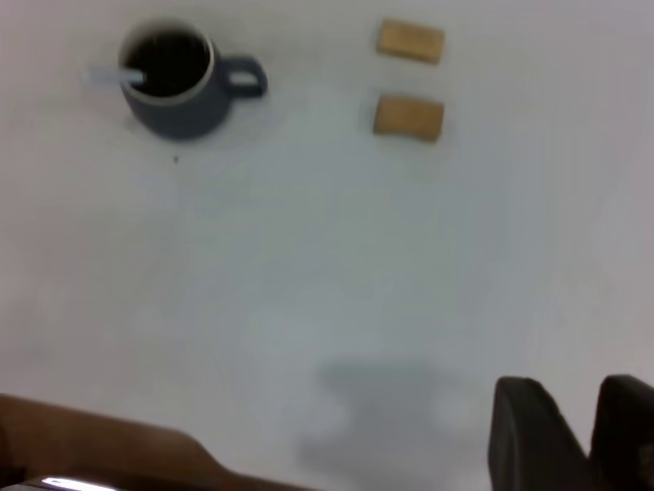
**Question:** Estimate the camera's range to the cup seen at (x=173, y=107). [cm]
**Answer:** 51.4 cm

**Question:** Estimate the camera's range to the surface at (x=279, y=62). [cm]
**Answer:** 60.8 cm

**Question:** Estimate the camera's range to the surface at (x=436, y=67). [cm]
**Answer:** 61.3 cm

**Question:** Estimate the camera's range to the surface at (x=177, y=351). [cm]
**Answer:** 55.2 cm

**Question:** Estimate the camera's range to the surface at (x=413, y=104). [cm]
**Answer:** 57.6 cm

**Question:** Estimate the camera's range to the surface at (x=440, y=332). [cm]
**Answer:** 56.4 cm

